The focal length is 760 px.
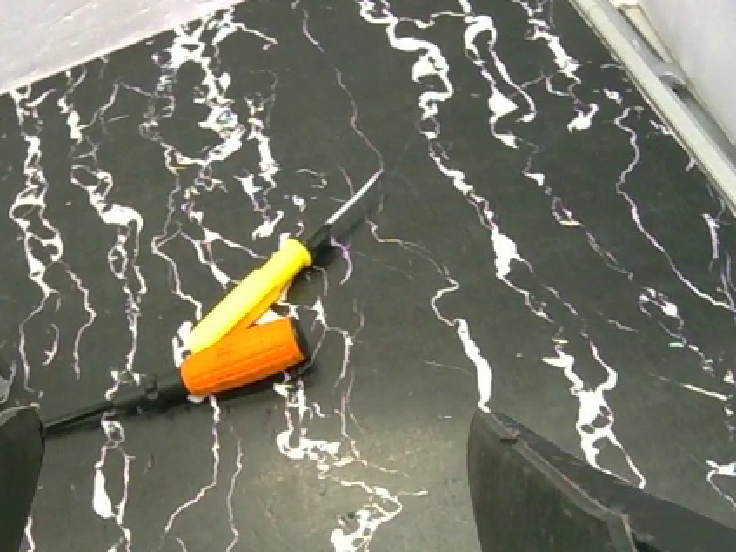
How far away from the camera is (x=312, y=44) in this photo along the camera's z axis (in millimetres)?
537

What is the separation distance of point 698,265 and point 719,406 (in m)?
0.075

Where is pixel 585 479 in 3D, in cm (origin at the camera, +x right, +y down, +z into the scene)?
(2.9, 2.8, 10.4)

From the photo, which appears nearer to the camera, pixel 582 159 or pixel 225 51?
pixel 582 159

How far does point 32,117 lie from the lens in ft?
1.806

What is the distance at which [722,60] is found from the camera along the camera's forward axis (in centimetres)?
45.0

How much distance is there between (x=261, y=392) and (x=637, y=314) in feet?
0.613

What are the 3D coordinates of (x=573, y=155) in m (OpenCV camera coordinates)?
(0.112, -0.065, 0.437)

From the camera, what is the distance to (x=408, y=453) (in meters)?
0.350

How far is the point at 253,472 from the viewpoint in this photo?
14.00 inches

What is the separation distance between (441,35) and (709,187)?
201mm

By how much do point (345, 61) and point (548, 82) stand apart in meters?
0.134

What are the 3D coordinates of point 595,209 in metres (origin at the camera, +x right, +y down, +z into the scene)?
(0.118, -0.034, 0.414)

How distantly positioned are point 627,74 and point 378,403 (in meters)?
0.252

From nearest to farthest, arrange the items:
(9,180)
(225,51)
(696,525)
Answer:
(696,525), (9,180), (225,51)

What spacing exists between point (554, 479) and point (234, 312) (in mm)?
307

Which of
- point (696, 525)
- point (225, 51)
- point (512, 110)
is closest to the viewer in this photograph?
point (696, 525)

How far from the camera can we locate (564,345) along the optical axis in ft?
1.214

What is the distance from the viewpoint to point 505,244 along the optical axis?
16.15 inches

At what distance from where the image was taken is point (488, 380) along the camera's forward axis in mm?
366

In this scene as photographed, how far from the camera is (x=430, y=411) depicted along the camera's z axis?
1.182 feet

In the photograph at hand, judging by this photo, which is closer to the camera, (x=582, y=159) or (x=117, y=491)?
(x=117, y=491)

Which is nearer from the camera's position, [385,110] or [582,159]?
[582,159]
